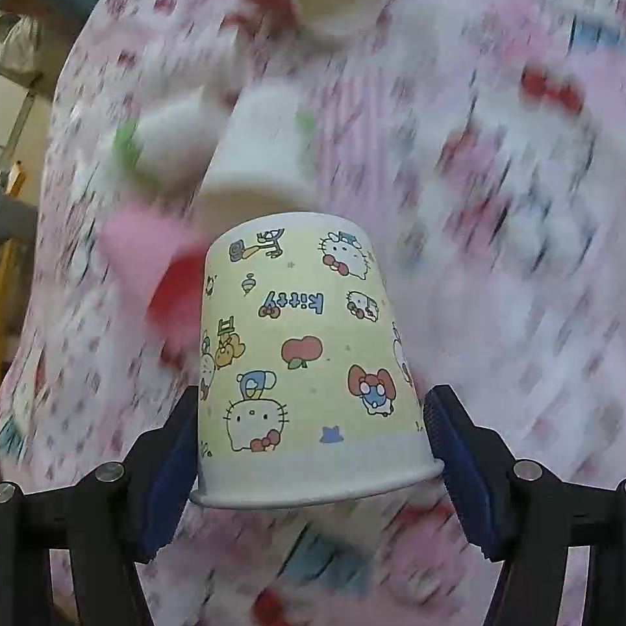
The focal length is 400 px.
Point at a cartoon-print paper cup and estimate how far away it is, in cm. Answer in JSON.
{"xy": [307, 413], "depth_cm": 7.9}
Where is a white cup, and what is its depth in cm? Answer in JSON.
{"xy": [263, 162], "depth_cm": 18.6}
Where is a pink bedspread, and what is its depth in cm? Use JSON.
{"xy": [621, 264], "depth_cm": 16.2}
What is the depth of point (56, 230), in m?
0.362
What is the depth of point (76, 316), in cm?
29.2
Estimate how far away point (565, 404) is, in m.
0.158
